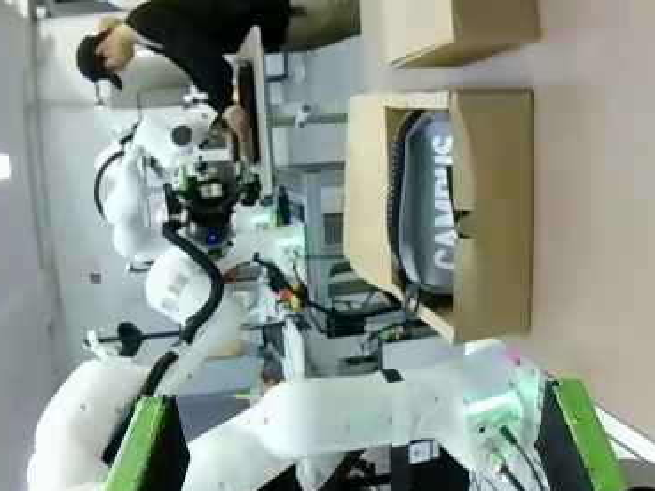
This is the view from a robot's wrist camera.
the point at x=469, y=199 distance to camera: 23 in
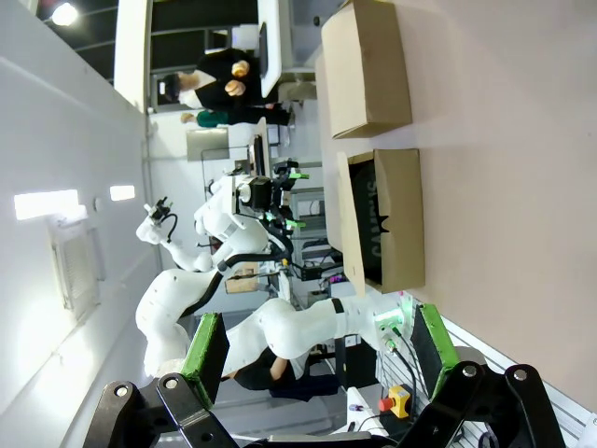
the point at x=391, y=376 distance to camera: 39 in
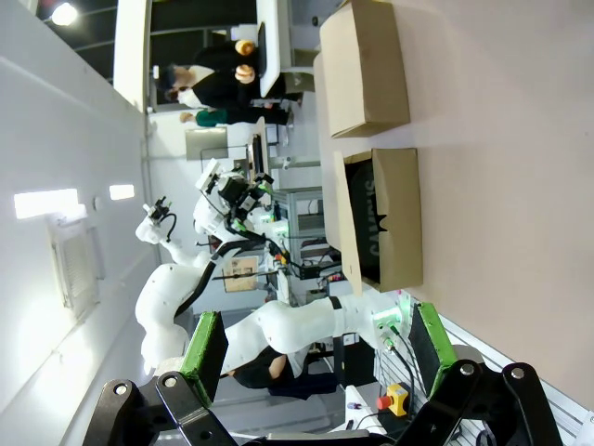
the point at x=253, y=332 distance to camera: 34 in
